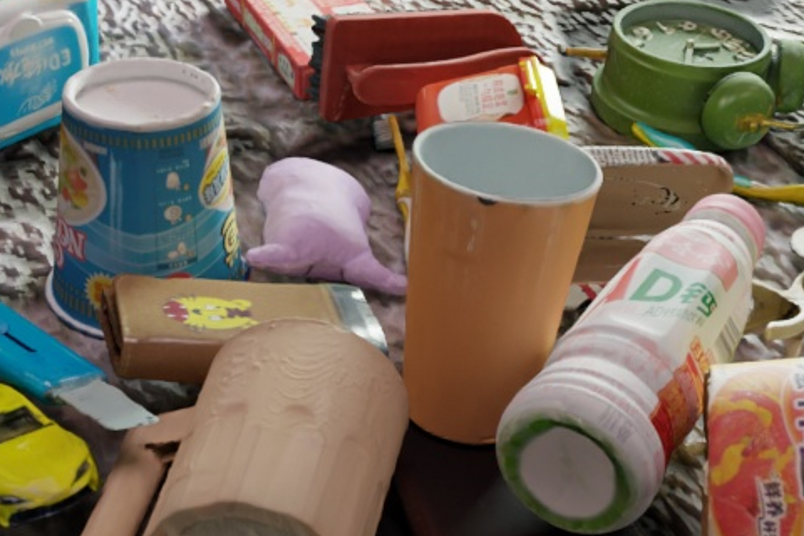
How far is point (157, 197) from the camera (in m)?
0.679
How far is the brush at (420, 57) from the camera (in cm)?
92.7
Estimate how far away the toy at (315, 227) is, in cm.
79.0
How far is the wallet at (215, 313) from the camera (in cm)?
68.0
